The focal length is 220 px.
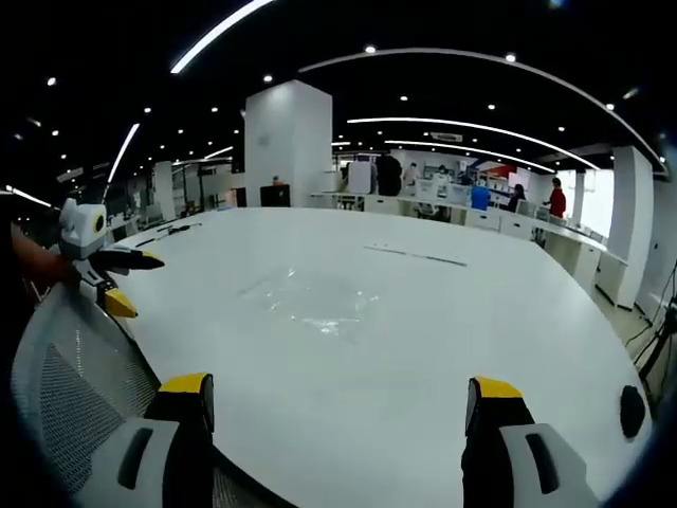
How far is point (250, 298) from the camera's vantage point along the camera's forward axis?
14.73 inches

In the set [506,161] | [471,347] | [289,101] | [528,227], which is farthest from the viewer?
[506,161]

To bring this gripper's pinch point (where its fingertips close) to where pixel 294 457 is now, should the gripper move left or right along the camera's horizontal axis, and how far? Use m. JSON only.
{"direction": "left", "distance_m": 0.048}

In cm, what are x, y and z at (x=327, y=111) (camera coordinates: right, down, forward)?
(-17.3, -239.3, 272.2)

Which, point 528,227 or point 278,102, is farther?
point 278,102

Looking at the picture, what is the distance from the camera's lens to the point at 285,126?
93.76 inches

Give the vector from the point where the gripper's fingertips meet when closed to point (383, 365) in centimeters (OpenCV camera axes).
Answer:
(4.0, 5.2, 11.1)

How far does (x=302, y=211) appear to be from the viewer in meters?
1.341

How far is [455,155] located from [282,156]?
4.746 m

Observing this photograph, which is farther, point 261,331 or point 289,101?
point 289,101

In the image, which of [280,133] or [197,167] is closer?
[280,133]

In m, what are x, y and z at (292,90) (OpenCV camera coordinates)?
(-0.596, -2.330, 2.134)

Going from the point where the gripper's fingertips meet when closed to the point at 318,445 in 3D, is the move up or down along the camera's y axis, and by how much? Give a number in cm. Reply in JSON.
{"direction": "down", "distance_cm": 9.1}

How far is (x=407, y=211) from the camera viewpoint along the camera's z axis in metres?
2.803

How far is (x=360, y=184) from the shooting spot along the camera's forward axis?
8.016 ft

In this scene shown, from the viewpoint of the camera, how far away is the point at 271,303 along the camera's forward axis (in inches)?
14.31

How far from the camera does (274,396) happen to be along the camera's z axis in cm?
19.6

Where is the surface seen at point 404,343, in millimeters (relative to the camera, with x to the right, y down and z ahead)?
(85, 92, 273)

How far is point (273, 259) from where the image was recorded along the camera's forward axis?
0.553 metres

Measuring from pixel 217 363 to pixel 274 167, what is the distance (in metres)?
2.934

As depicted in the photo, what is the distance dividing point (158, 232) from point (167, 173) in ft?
17.558

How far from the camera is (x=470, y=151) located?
463.8 centimetres

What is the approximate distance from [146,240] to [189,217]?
0.660 meters

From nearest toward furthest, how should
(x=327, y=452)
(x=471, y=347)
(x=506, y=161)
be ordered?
(x=327, y=452) → (x=471, y=347) → (x=506, y=161)

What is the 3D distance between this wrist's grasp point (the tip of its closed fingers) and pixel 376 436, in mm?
95

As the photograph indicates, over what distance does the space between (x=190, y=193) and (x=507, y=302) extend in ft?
21.570

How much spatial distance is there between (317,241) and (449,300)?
442 mm
